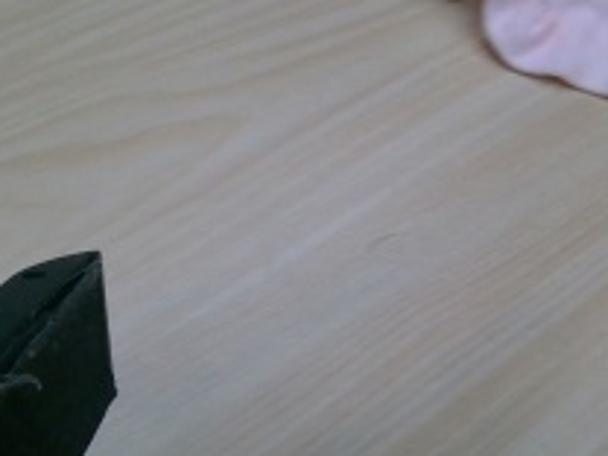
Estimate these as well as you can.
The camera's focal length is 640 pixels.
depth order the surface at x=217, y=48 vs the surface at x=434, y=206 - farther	The surface at x=217, y=48.
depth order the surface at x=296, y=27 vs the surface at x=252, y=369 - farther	The surface at x=296, y=27.
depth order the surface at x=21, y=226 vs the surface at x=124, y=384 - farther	The surface at x=21, y=226.
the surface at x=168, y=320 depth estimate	157 millimeters.
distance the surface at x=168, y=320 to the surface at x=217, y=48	103 millimeters.
